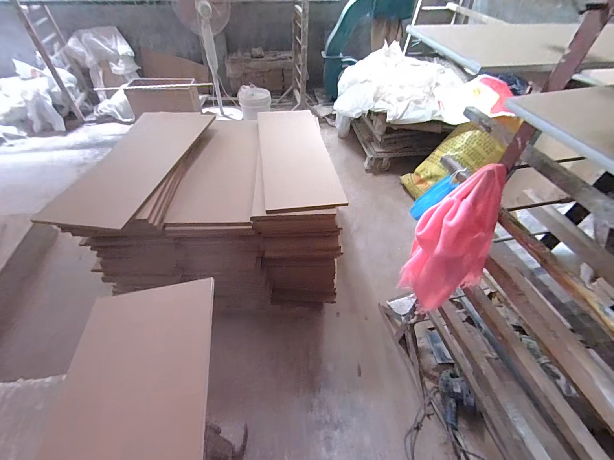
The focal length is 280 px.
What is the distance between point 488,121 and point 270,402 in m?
1.364

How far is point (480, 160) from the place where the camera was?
6.368 ft

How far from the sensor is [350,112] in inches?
91.38

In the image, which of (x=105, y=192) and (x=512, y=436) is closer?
(x=512, y=436)

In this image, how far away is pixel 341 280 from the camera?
173.3 centimetres

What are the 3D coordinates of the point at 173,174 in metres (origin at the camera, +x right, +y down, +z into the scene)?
(-0.545, -0.229, 1.143)

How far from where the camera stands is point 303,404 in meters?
1.256

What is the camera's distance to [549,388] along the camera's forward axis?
0.724 m

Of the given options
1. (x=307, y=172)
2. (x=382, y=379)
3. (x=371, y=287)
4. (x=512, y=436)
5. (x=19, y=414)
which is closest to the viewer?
(x=19, y=414)

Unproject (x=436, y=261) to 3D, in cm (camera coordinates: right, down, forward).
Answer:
(38.3, 9.5, 83.0)

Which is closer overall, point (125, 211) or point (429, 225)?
point (429, 225)

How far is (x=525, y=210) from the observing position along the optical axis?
39.69 inches

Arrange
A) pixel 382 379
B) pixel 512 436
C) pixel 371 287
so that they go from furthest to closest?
pixel 371 287
pixel 382 379
pixel 512 436

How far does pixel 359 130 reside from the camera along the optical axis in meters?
2.627

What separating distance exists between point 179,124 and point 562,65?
1554mm

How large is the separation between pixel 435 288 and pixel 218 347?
99.7cm

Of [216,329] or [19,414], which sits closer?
[19,414]

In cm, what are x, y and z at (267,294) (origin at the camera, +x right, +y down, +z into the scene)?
(-19.4, 31.9, 137.3)

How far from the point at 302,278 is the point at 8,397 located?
0.989 m

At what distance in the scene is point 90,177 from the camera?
1272 millimetres

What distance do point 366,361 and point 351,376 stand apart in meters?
0.107

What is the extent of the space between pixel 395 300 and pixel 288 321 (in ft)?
2.076

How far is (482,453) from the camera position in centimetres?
107.6
